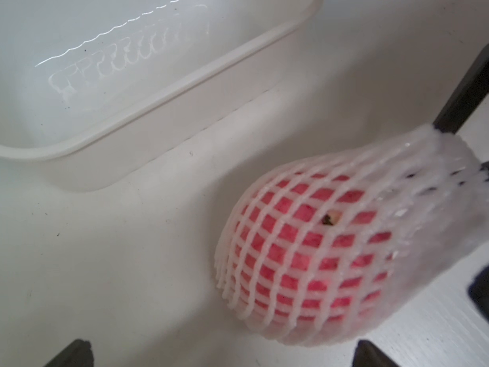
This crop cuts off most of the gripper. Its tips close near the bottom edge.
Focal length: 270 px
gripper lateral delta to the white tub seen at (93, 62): 0.115 m to the left
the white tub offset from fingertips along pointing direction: 0.201 m
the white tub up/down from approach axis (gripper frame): 0.085 m up
